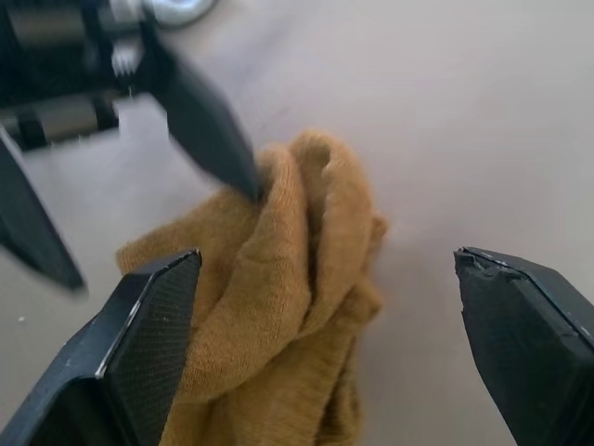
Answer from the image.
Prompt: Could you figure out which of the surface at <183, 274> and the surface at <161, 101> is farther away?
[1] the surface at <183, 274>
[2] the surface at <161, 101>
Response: 2

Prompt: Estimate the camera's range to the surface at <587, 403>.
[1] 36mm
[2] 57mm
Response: 2

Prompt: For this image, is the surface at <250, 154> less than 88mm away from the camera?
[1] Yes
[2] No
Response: 2

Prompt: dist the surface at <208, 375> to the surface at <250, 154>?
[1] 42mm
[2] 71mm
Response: 2

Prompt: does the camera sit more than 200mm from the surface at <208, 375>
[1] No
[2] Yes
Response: 1

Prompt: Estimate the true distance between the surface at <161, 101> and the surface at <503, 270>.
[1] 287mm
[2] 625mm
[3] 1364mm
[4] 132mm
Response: 4

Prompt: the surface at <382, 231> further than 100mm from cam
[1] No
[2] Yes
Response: 2

